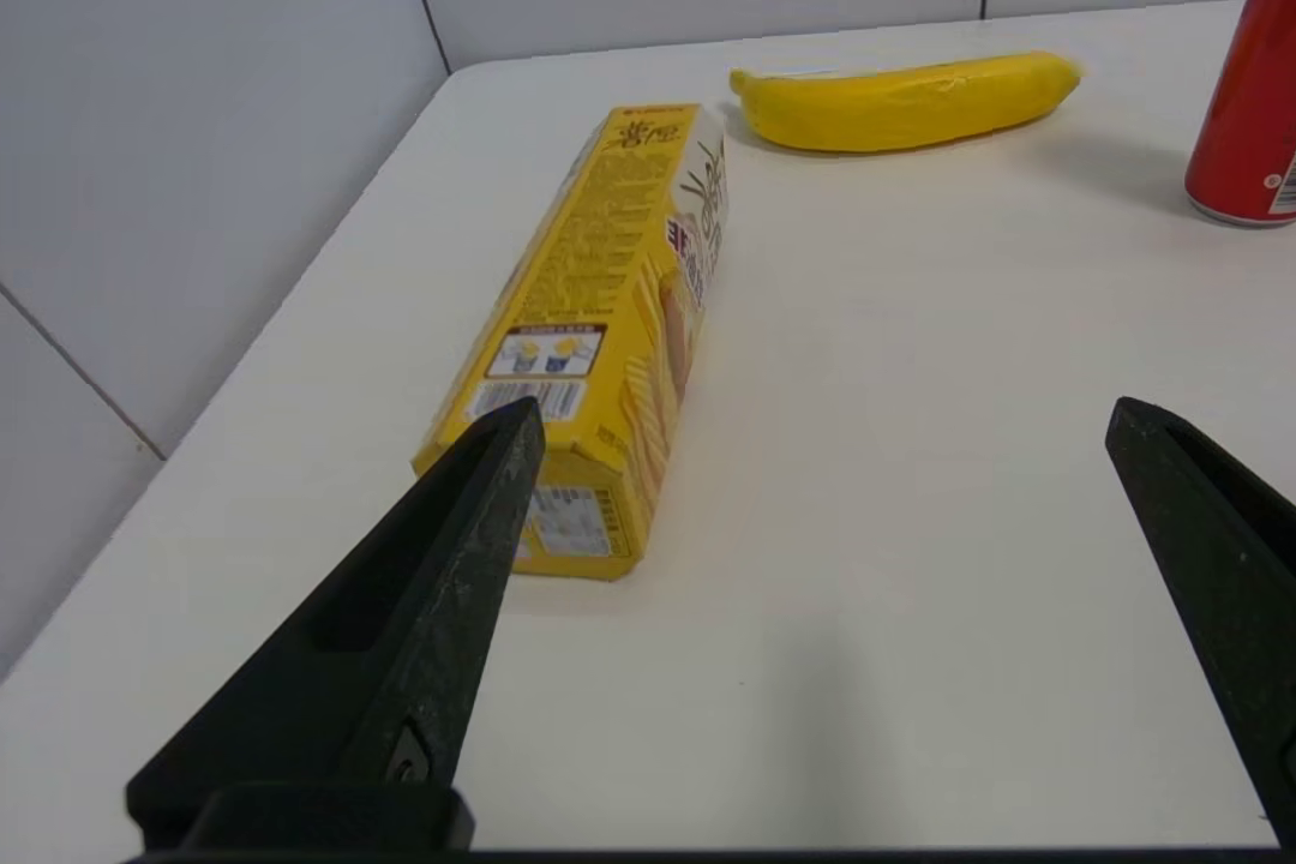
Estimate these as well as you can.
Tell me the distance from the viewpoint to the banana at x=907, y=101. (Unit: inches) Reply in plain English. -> It's about 15.9 inches away.
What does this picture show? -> It shows a gripper's view of a white surface with a yellow printed box, a banana and part of a red can on it.
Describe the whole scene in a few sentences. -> A white surface next to pale tiled walls holds a long yellow box with printed labels and barcodes, a yellow banana, and a red can that is cut off by the right edge. The banana and can are toward the back, while the box lies on the left side. Two dark gripper fingers reach into view from the lower left and right.
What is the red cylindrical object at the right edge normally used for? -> Holding a drink.
